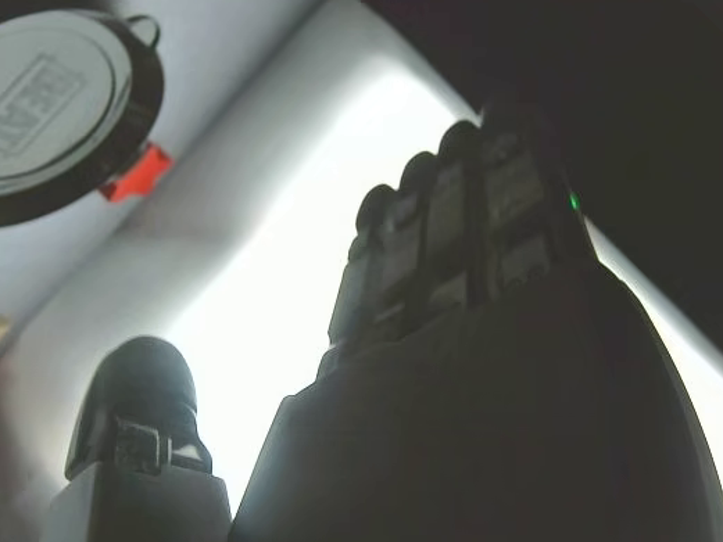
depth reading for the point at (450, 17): 43 centimetres
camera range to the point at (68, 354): 43 centimetres
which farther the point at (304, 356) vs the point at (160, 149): the point at (304, 356)
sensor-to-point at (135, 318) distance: 43 centimetres
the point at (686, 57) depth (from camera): 42 centimetres
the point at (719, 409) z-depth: 42 centimetres
